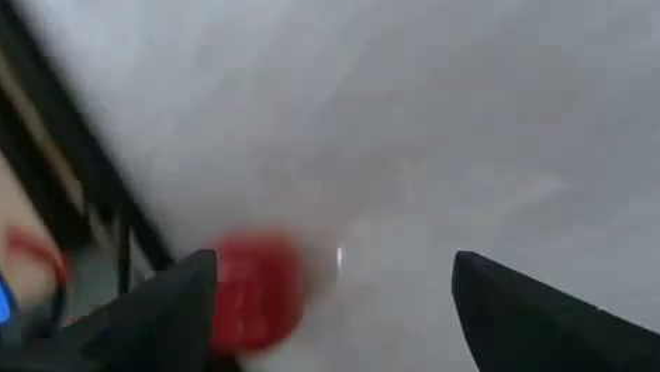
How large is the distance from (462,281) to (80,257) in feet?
1.05

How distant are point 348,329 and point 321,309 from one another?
0.02 m

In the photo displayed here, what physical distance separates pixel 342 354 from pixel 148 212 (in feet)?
0.54

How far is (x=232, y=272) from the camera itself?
239 mm

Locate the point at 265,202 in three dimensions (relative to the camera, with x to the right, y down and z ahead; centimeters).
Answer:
(-4.0, 1.0, 27.7)

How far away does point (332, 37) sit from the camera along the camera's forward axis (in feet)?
0.78

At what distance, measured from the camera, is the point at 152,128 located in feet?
0.97

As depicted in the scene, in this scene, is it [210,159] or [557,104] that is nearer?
[557,104]

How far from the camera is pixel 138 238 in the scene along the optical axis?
0.30 metres

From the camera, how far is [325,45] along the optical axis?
0.24m

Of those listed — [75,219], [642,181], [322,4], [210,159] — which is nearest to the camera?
[642,181]

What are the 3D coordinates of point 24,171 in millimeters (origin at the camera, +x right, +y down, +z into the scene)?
(-244, -12, 343)

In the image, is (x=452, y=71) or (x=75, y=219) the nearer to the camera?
(x=452, y=71)

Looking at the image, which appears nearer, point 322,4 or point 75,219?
point 322,4

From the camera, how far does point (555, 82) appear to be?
206 millimetres

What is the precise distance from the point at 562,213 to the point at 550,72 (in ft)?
0.21

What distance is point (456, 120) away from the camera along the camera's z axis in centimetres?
22.5

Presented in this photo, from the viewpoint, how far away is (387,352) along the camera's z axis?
27.1 cm

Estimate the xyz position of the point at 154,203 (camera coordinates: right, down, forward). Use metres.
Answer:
(-0.124, 0.012, 0.312)

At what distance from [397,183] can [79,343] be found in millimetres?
198

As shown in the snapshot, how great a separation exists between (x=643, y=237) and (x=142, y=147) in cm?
28.6

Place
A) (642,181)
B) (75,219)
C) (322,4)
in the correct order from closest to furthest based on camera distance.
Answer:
(642,181) → (322,4) → (75,219)

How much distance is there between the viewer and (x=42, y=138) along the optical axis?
325mm
